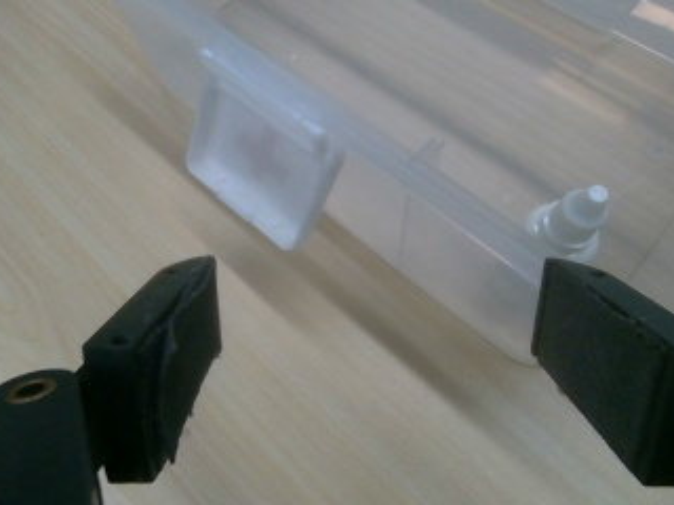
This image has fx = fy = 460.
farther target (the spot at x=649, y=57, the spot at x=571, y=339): The spot at x=649, y=57.
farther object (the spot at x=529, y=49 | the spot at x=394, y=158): The spot at x=529, y=49.
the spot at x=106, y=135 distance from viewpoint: 28.3cm.
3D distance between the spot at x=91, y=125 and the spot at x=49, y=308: 11.9cm.
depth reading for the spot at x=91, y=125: 28.7cm.
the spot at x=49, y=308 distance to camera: 24.2cm.
